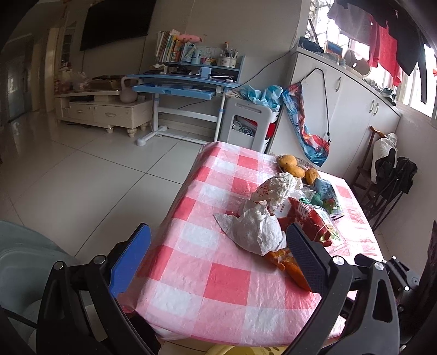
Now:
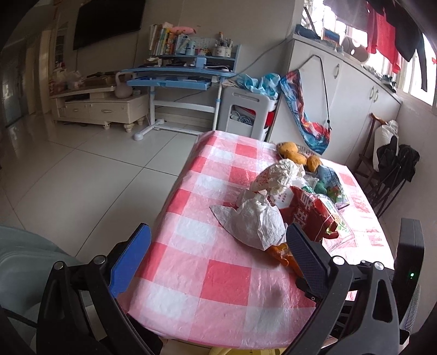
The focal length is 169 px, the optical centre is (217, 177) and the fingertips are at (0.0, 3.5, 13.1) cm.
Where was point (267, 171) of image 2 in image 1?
[268, 183]
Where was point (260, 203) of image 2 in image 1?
[260, 213]
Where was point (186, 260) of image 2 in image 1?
[191, 262]
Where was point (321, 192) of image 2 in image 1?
[317, 203]
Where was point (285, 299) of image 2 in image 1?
[281, 300]
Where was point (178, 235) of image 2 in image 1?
[183, 239]
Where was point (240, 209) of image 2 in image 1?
[241, 217]
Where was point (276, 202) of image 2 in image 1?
[275, 212]
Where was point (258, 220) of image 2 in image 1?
[258, 228]
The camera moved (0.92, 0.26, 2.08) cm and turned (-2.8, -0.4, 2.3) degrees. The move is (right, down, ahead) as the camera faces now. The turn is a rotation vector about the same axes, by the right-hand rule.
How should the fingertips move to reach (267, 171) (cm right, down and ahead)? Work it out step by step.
Same point in image 1: (268, 183)
Lens distortion: small
Without the rotation = (268, 183) rotated by (2.8, 0.4, -2.3) degrees = (269, 173)
Parallax in x = 269 - 267 = 2 px, too small to triangulate
Depth by eye: about 25.8 cm
Right of the camera: about 8.0 cm
Down from the camera: about -0.9 cm
Offset = (right, down, depth) - fingertips = (8.0, -0.9, 25.8) - (0.0, 3.5, 13.1) = (8.0, -4.4, 12.7) cm
Between the fingers? no
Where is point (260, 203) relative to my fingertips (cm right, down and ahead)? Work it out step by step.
Same point in image 1: (260, 213)
Lens distortion: small
Without the rotation = (260, 213) rotated by (2.8, 0.4, -2.3) degrees = (262, 203)
Parallax in x = 262 - 260 = 2 px, too small to triangulate
Depth by eye: about 23.4 cm
Right of the camera: about 6.1 cm
Down from the camera: about 3.7 cm
Offset = (right, down, depth) - fingertips = (6.1, 3.7, 23.4) - (0.0, 3.5, 13.1) = (6.1, 0.2, 10.3) cm
Between the fingers? no
